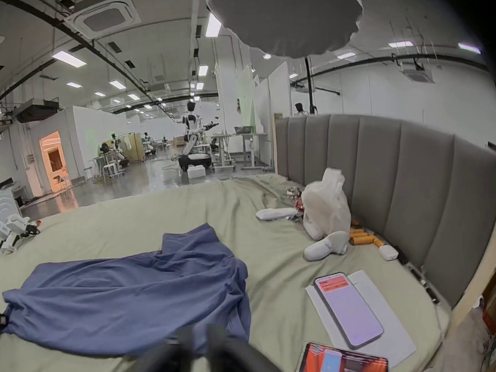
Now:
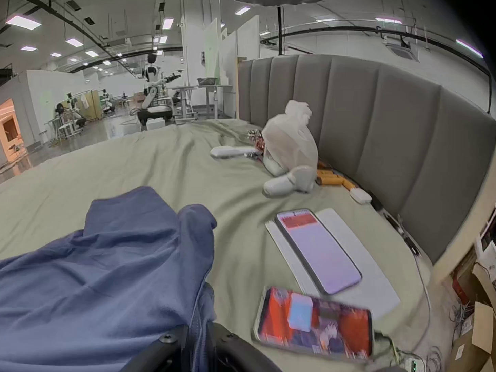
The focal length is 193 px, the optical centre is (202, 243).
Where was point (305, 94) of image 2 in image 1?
[338, 154]
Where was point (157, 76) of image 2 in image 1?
[197, 124]
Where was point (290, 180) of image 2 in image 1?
[327, 244]
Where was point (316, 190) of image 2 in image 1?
[349, 251]
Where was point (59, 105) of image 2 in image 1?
[104, 144]
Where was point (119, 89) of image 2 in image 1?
[160, 132]
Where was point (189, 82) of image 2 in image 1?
[226, 129]
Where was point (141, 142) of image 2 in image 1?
[191, 196]
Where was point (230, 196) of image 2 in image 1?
[276, 261]
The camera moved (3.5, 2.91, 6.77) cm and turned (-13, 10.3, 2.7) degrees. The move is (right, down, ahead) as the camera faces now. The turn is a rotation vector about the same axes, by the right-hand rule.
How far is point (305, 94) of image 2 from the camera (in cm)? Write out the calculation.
Match in image 1: (338, 154)
Lens distortion: too large to triangulate
Depth ≈ 43.9 cm
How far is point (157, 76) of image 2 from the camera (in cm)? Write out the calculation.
Match in image 1: (197, 124)
Lens distortion: too large to triangulate
Depth ≈ 274.0 cm
